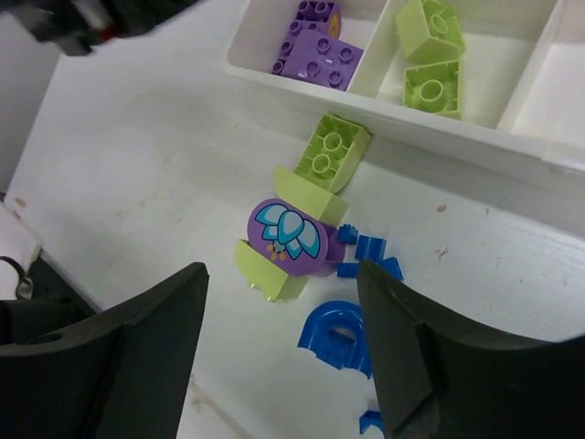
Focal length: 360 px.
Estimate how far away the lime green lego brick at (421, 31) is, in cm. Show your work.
Physical size ≈ 3.7 cm
Edge pixels: (399, 35), (459, 25)
Size in the image = √((459 − 399)² + (35 − 25)²) = 61 px
Distance from the camera = focal length × physical size ÷ size in the image = 360 × 3.7 ÷ 61 = 21.8 cm
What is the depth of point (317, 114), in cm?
27.2
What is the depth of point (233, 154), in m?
0.307
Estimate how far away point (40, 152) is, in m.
0.470
